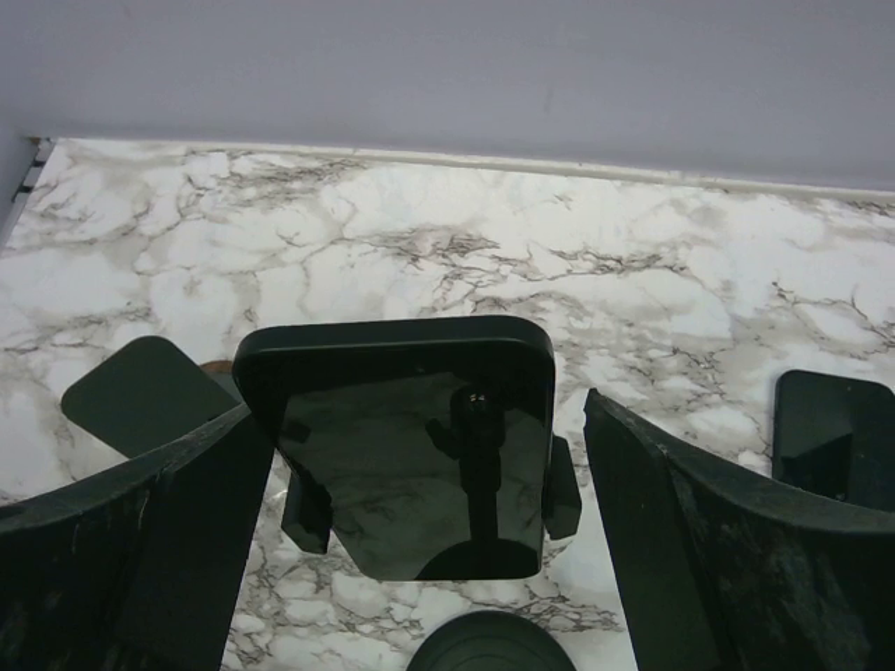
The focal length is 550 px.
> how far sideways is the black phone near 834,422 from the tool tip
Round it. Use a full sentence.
The side-to-side move that centers the gripper on the black phone near 834,422 is 26 centimetres to the right.
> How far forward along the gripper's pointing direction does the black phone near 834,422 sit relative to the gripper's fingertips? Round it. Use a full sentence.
The remaining forward travel before the fingers are even with the black phone near 834,422 is 10 centimetres.
